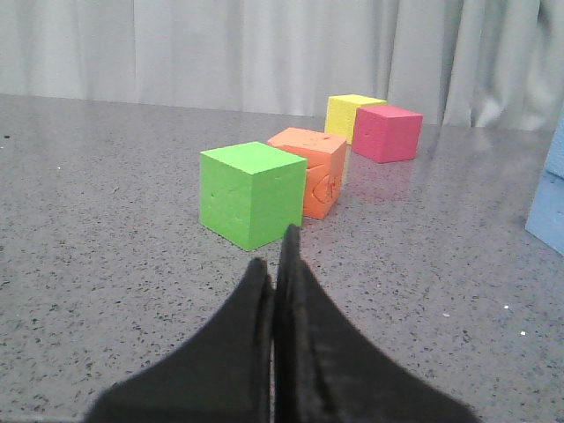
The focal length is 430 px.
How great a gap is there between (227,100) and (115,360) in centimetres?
61.1

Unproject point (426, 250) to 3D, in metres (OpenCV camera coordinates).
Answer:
(0.112, 0.046, 0.340)

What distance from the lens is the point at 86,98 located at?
769mm

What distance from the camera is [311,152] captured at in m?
0.36

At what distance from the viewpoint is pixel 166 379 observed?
6.3 centimetres

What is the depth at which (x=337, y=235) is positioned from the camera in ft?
1.16

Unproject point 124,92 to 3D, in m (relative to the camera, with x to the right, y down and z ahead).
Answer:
(-0.278, -0.176, 0.765)

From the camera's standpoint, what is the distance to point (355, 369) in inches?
2.70

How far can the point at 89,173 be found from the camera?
43.9cm

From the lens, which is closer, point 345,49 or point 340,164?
point 340,164

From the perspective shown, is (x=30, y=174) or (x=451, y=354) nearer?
(x=451, y=354)

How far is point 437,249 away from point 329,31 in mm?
498

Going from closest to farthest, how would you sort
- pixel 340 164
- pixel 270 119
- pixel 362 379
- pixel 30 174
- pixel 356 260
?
pixel 362 379 → pixel 356 260 → pixel 340 164 → pixel 30 174 → pixel 270 119

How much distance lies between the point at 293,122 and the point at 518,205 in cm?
38.1

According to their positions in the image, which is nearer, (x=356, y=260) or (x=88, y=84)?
(x=356, y=260)

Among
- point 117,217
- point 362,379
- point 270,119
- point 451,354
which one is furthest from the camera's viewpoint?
point 270,119

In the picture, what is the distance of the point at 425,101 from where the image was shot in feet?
2.54

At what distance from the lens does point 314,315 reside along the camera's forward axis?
0.285 feet

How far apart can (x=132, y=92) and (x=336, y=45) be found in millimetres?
364

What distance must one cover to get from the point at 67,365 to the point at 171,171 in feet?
0.90

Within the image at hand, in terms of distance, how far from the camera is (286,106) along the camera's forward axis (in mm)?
777

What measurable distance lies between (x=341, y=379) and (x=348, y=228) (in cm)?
30.5

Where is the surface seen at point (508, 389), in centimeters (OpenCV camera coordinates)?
(11.2, 9.7, 21.5)
